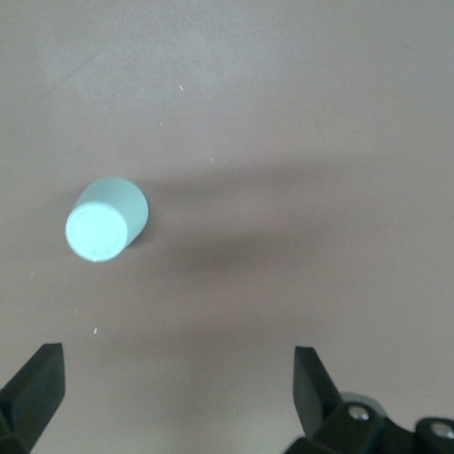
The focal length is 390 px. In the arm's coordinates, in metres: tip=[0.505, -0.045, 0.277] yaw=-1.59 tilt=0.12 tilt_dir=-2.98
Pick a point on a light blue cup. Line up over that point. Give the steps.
Light blue cup: at (108, 217)
Where the gripper would land: (190, 210)
Gap right in the image: about -0.071 m
Gap up in the image: about 0.015 m
Image right, in the arm's axes = (cos(yaw), sin(yaw)) = (cos(-1.59), sin(-1.59)) = (-0.019, -1.000)
Image up, in the arm's axes = (-sin(yaw), cos(yaw)) = (1.000, -0.019)
Move = gap right * image right + gap up * image up = -0.071 * (-0.019, -1.000) + 0.015 * (1.000, -0.019) = (0.016, 0.071) m
Goal = tip + move = (0.505, -0.045) + (0.016, 0.071) = (0.521, 0.026) m
Length of the move = sqrt(0.016^2 + 0.071^2) = 0.073 m
Lined up to begin with (within 0.02 m)? 0.073 >= 0.02, so no
